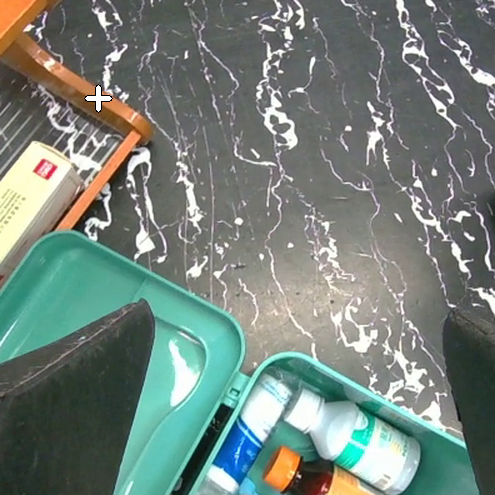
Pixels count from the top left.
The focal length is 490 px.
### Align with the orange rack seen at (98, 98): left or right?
Left

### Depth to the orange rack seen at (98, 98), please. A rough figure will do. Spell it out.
Thirty-eight centimetres

